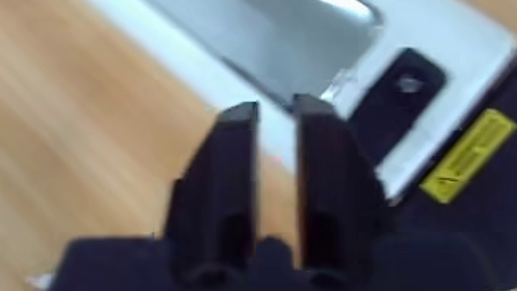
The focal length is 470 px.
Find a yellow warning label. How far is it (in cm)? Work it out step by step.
Pixel: (490, 129)
Opposite edges: (432, 196), (503, 116)
Apparent size = √((503 − 432)² + (196 − 116)²) = 107 px
Actual size ≈ 4.5 cm
Depth = focal length × actual size ÷ apparent size = 470 × 4.5 ÷ 107 = 19.8 cm
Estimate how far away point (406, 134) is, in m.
0.164
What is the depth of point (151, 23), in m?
0.207
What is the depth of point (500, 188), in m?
0.202
